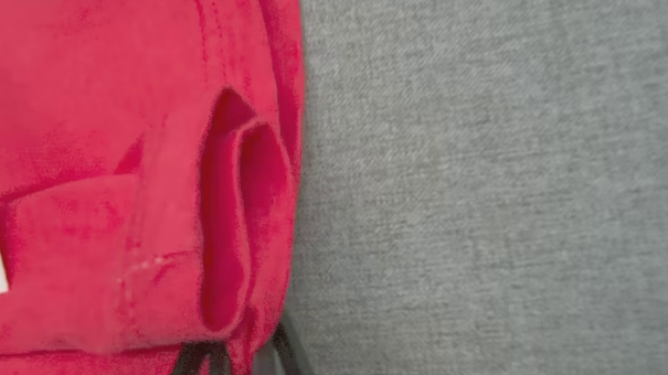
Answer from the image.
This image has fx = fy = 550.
**the depth at the spot at (66, 90)?**
approx. 140 millimeters

**the depth at the spot at (359, 150)?**
approx. 123 millimeters

**the depth at the spot at (92, 211)?**
approx. 123 millimeters

**the depth at the spot at (60, 19)?**
approx. 149 millimeters

**the depth at the spot at (56, 312)?**
approx. 114 millimeters

**the depth at the spot at (586, 292)?**
approx. 105 millimeters

